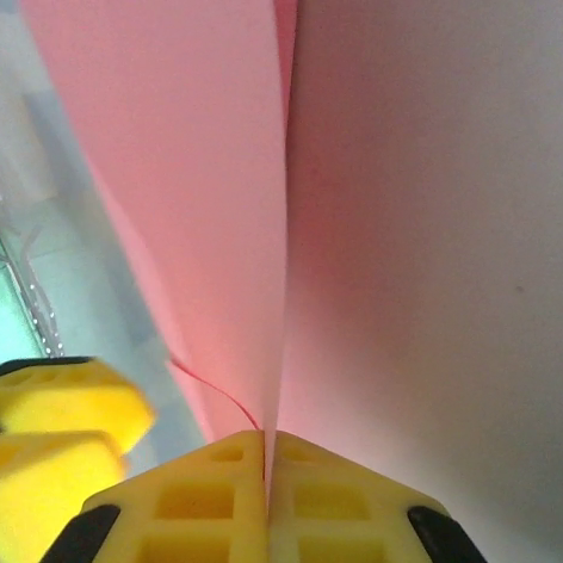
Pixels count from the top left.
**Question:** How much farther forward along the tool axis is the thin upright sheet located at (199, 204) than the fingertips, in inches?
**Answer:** About 1.9 in.

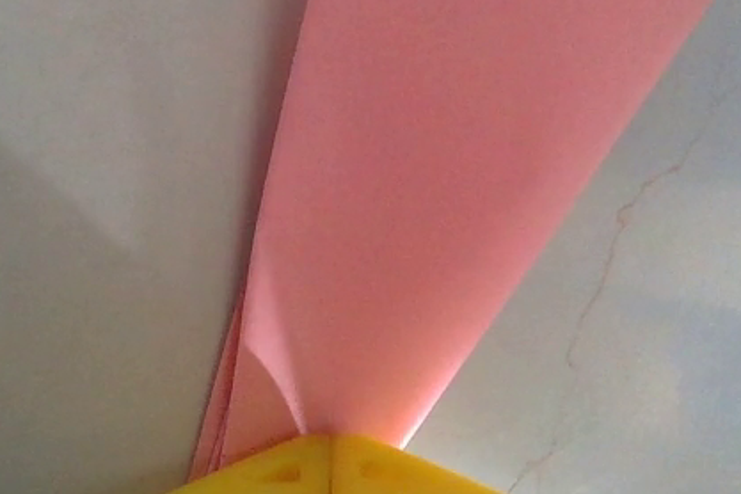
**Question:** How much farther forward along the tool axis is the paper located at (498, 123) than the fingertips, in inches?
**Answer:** About 1.1 in.

